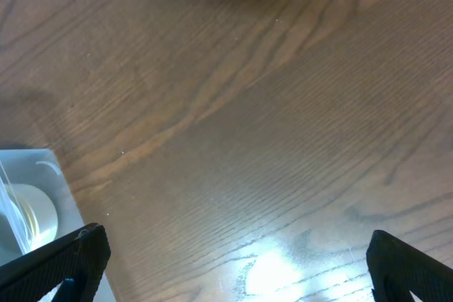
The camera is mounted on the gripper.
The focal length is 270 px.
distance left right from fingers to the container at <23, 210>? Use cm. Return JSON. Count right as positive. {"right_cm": -21.8}
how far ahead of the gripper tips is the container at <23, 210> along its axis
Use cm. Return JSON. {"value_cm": 15.3}
